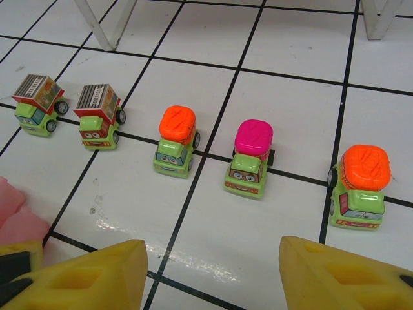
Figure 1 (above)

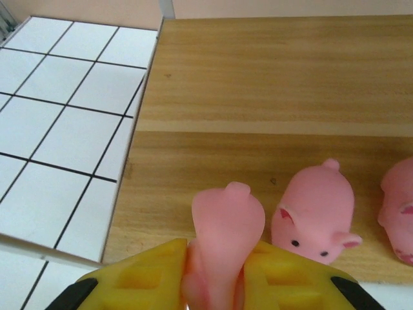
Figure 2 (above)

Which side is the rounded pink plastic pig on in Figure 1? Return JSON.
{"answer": "left"}
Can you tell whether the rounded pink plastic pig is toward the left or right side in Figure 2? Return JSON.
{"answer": "right"}
